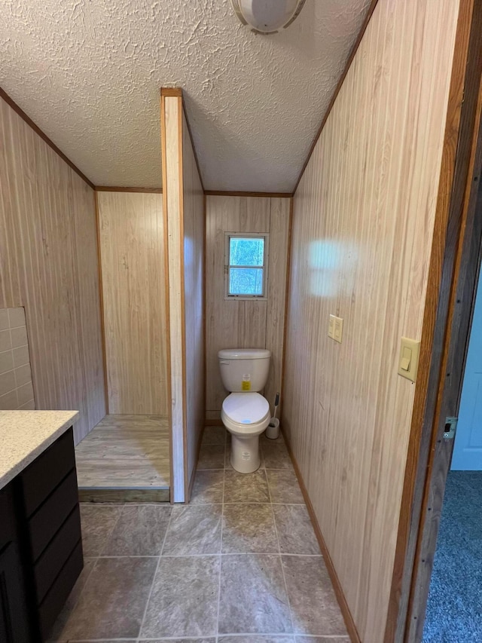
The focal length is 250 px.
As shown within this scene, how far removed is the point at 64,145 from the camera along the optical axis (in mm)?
1718

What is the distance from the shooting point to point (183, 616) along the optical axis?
1068 mm

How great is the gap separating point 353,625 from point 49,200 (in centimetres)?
274

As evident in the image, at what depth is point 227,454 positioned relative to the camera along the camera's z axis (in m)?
2.11

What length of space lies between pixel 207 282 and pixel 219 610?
2.08 metres

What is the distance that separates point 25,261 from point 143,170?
1.09 metres

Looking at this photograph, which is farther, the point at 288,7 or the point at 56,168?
the point at 56,168

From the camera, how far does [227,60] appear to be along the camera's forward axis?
1.09m

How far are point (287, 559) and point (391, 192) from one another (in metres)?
1.72

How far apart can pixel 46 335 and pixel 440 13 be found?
225 centimetres

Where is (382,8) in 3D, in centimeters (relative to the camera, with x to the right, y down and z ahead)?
(48, -106, 86)

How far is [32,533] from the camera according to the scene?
2.77 ft

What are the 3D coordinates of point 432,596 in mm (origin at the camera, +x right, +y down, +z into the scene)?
(874, 1253, 1154)

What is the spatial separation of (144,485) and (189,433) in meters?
0.43

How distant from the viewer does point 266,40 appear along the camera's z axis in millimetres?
1004

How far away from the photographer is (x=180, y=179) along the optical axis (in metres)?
1.36

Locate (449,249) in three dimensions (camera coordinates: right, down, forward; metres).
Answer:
(0.51, -0.18, 0.61)

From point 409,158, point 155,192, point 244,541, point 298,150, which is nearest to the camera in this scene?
point 409,158

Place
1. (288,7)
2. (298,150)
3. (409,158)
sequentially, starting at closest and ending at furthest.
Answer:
(409,158), (288,7), (298,150)

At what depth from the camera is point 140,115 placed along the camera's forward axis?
143cm

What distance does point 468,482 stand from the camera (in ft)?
6.01

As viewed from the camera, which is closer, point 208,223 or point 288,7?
point 288,7

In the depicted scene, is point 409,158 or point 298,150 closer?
point 409,158
